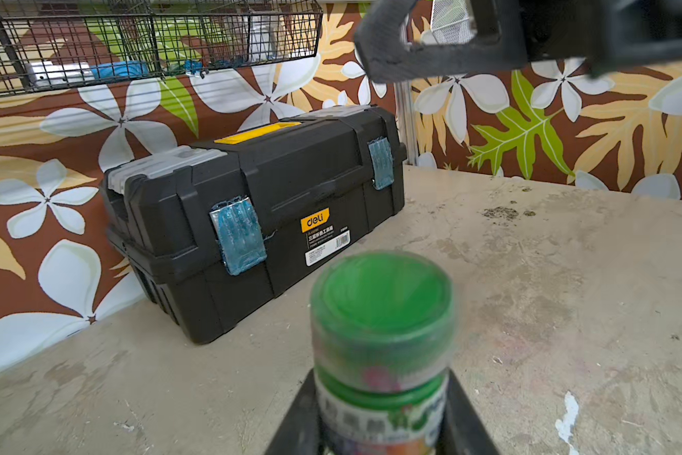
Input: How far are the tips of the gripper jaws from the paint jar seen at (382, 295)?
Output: about 4 centimetres
